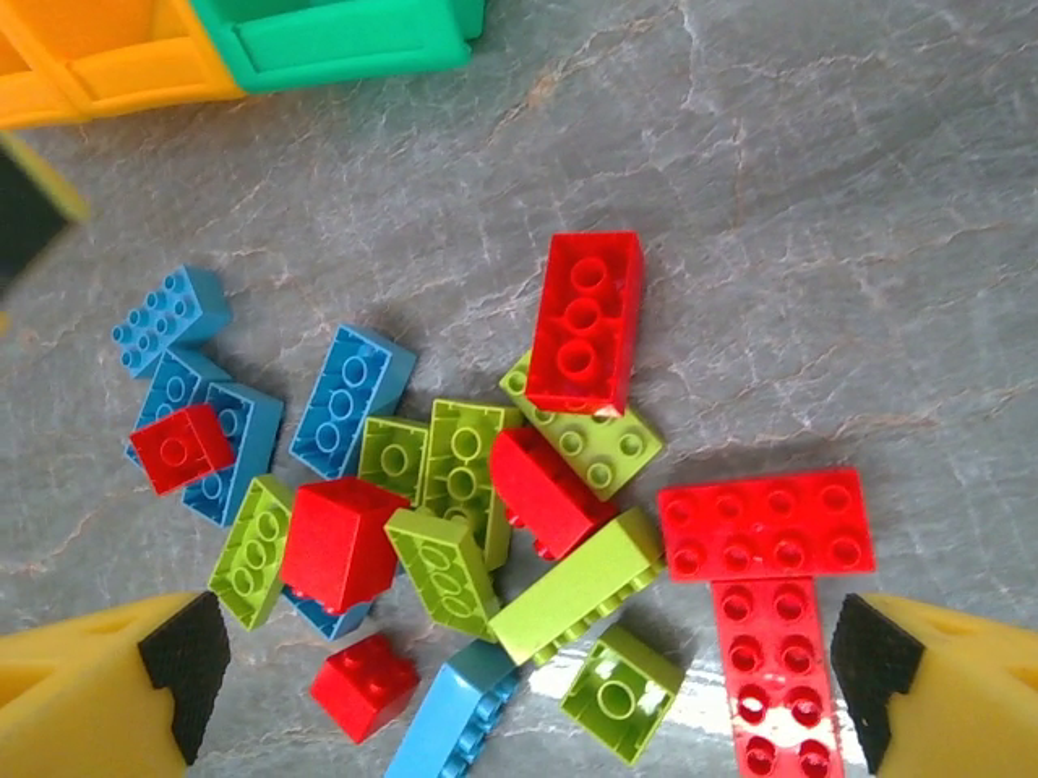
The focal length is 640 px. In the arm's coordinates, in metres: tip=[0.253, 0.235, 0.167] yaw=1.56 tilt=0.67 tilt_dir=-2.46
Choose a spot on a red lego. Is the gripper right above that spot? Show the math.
Red lego: at (581, 357)
Where the gripper would land: (705, 505)
Error right in the image ≈ -0.041 m
Error up in the image ≈ 0.051 m
Image right, in the arm's axes = (cos(yaw), sin(yaw)) = (cos(1.56), sin(1.56)) = (0.011, 1.000)
Image up, in the arm's axes = (-sin(yaw), cos(yaw)) = (-1.000, 0.011)
Move = error right · image right + error up · image up = -0.041 · (0.011, 1.000) + 0.051 · (-1.000, 0.011) = (-0.051, -0.040) m
Target = tip + move = (0.253, 0.235) + (-0.051, -0.040) = (0.202, 0.195) m
Length of the move = √((-0.051)² + (-0.040)²) = 0.065 m
Lined up (within 0.02 m)? 0.065 ≥ 0.02, so no
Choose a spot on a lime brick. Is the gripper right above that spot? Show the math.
Lime brick: at (618, 563)
Where the gripper would land: (705, 505)
Error right in the image ≈ -0.026 m
Error up in the image ≈ -0.019 m
Image right, in the arm's axes = (cos(yaw), sin(yaw)) = (cos(1.56), sin(1.56)) = (0.011, 1.000)
Image up, in the arm's axes = (-sin(yaw), cos(yaw)) = (-1.000, 0.011)
Move = error right · image right + error up · image up = -0.026 · (0.011, 1.000) + (-0.019) · (-1.000, 0.011) = (0.019, -0.026) m
Target = tip + move = (0.253, 0.235) + (0.019, -0.026) = (0.272, 0.209) m
Length of the move = √(0.019² + (-0.026)²) = 0.032 m
Lined up (within 0.02 m)? 0.032 ≥ 0.02, so no
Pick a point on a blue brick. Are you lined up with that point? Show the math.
Blue brick: at (185, 312)
Where the gripper would land: (705, 505)
Error right in the image ≈ -0.253 m
Error up in the image ≈ 0.082 m
Image right, in the arm's axes = (cos(yaw), sin(yaw)) = (cos(1.56), sin(1.56)) = (0.011, 1.000)
Image up, in the arm's axes = (-sin(yaw), cos(yaw)) = (-1.000, 0.011)
Move = error right · image right + error up · image up = -0.253 · (0.011, 1.000) + 0.082 · (-1.000, 0.011) = (-0.085, -0.252) m
Target = tip + move = (0.253, 0.235) + (-0.085, -0.252) = (0.168, -0.017) m
Length of the move = √((-0.085)² + (-0.252)²) = 0.266 m
Lined up (within 0.02 m)? 0.266 ≥ 0.02, so no
